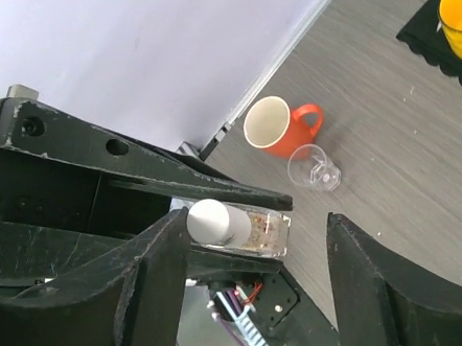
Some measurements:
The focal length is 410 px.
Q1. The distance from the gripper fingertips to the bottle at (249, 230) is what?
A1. ~0.012 m

